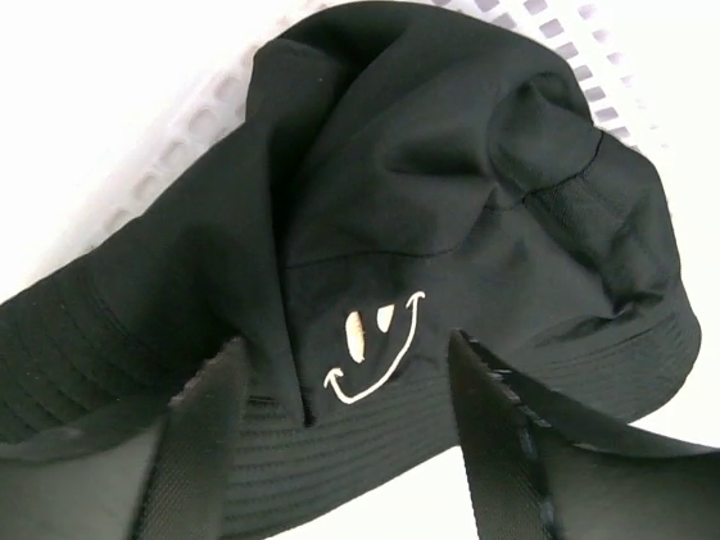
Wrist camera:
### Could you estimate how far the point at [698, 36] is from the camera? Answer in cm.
That's 15.1 centimeters.

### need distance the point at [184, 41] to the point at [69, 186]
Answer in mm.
Estimated: 63 millimeters.

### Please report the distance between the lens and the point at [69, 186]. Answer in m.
Estimated at 0.166 meters.

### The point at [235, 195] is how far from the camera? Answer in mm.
It's roughly 128 millimeters from the lens.

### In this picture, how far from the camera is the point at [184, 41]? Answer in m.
Around 0.171 meters.

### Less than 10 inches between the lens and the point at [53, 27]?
yep

